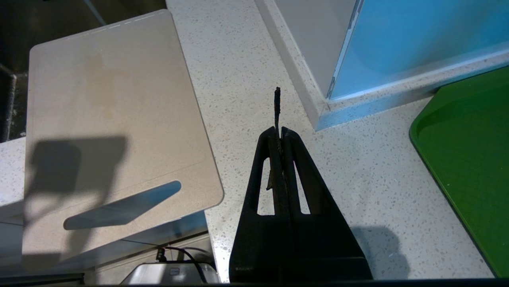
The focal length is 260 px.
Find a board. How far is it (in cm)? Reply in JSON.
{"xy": [111, 120], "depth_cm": 39.2}
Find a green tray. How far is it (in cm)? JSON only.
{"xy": [469, 151], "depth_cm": 33.7}
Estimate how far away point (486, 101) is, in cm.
35.7
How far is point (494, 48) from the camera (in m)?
0.34
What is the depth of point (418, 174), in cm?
33.1
